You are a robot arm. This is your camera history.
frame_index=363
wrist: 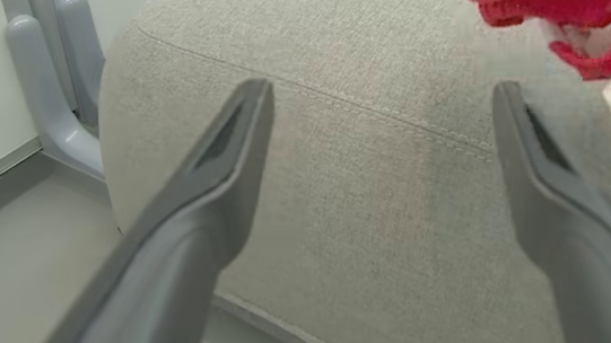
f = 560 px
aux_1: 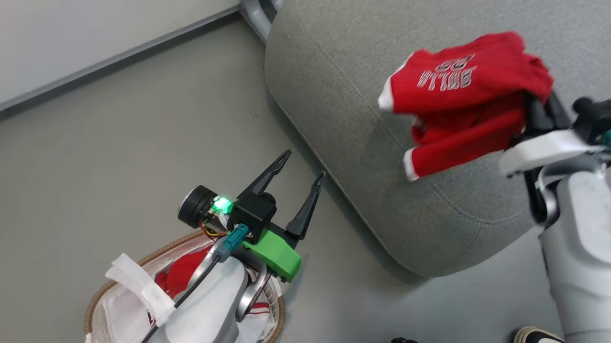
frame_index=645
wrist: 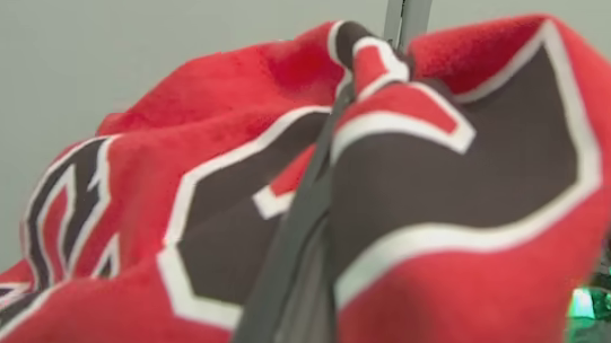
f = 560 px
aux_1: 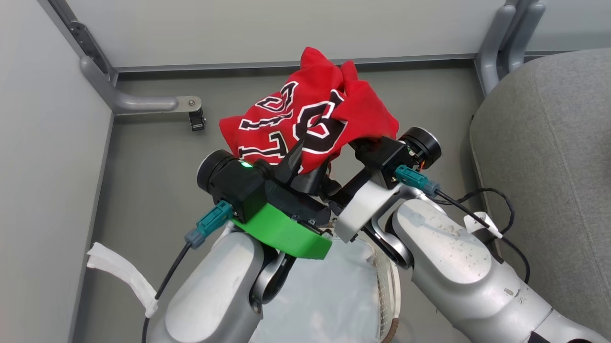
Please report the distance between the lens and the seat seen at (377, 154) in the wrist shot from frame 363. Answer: 13.6 inches
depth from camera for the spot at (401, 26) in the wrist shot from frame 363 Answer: 14.9 inches
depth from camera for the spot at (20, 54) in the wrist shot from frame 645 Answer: 21.1 inches
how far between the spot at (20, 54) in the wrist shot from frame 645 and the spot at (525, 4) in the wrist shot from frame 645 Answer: 28.8 inches
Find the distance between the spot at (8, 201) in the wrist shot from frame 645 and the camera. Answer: 23.5 inches
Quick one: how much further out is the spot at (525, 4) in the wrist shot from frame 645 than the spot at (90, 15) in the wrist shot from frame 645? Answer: 12.1 inches
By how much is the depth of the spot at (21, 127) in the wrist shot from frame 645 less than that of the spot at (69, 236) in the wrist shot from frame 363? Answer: 5.3 inches
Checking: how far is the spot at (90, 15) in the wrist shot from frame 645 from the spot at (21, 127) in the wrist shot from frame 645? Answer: 5.1 inches
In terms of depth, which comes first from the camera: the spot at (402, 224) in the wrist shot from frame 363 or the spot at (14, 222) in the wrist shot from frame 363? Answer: The spot at (402, 224) in the wrist shot from frame 363
